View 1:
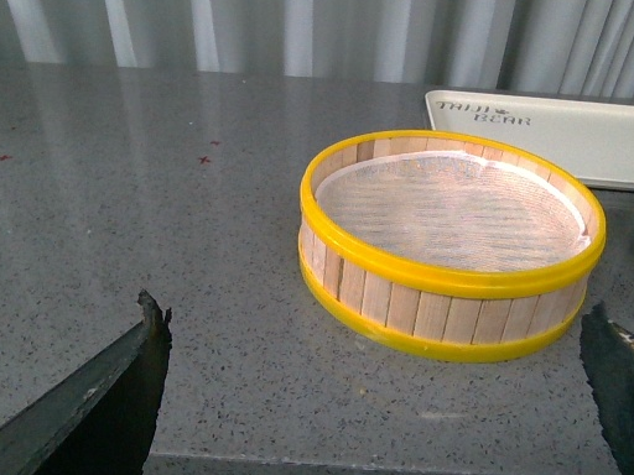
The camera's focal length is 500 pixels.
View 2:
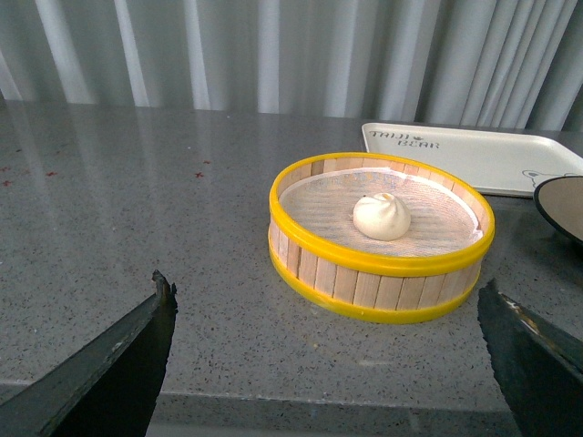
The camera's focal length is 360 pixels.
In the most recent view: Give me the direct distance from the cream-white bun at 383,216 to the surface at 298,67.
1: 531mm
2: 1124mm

1

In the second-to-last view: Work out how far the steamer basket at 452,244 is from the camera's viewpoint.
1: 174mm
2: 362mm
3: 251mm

2

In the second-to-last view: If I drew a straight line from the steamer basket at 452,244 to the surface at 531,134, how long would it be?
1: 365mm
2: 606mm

1

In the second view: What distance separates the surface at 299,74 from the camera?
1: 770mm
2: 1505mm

1

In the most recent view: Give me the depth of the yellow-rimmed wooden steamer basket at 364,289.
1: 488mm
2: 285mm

2

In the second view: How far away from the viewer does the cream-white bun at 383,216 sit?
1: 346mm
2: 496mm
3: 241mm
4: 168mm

1

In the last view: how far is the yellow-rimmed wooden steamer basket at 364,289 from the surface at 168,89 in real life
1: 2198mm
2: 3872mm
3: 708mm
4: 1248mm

3

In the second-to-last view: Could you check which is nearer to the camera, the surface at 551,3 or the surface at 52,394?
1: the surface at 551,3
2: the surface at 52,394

2

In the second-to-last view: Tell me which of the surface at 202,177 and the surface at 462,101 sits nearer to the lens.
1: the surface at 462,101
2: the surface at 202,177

2

